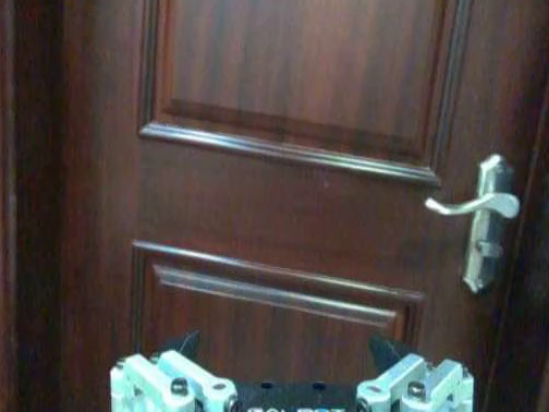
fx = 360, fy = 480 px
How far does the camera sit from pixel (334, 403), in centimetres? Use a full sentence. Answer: From where the picture was taken, pixel (334, 403) is about 13.7 centimetres away.
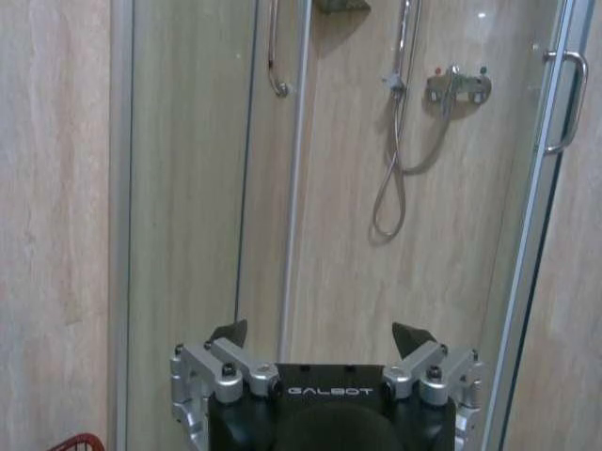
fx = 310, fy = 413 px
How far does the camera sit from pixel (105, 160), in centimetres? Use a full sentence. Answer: From where the picture was taken, pixel (105, 160) is about 72.3 centimetres away.
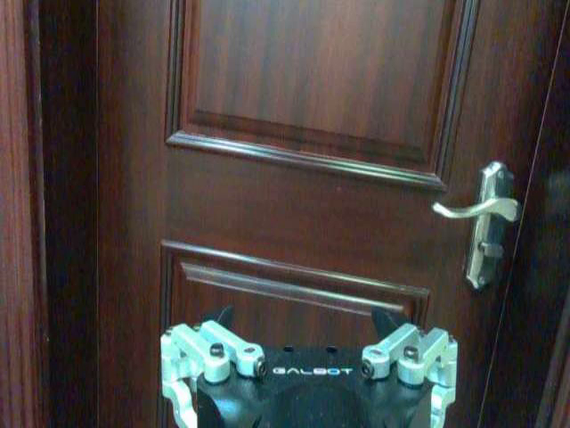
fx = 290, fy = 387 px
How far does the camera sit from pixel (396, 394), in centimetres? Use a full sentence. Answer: From where the picture was taken, pixel (396, 394) is about 12.2 centimetres away.
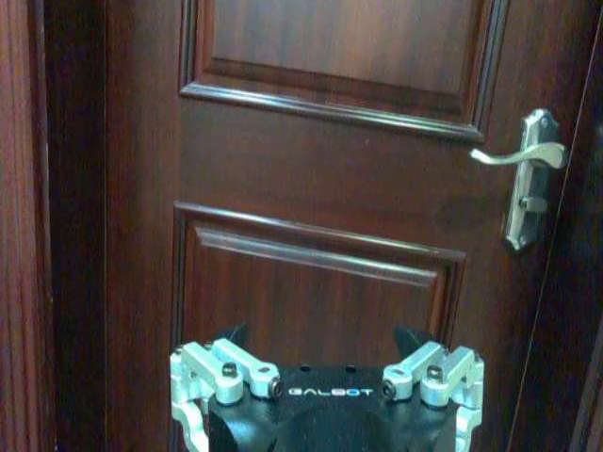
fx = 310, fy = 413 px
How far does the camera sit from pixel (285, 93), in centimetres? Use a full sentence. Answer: From where the picture was taken, pixel (285, 93) is about 45.6 centimetres away.
